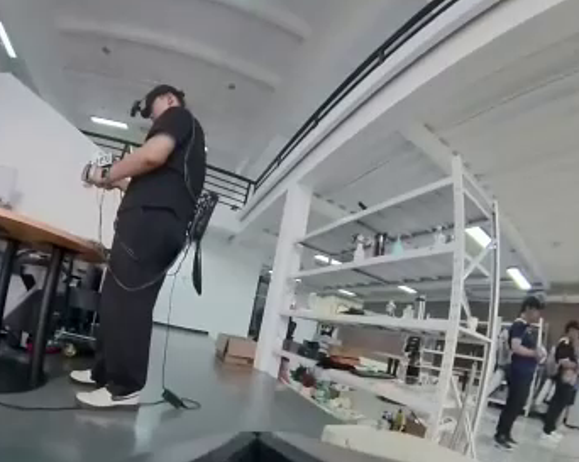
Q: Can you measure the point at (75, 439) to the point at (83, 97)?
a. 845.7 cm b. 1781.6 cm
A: a.
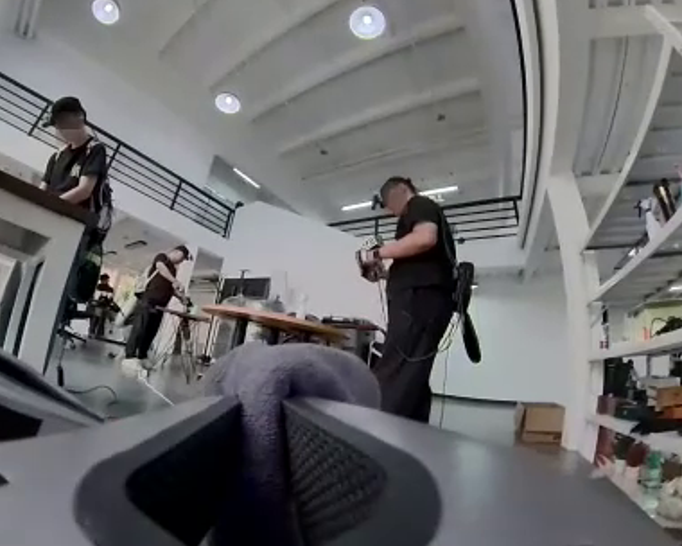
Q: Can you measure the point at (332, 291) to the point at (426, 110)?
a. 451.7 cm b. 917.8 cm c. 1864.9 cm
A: a.
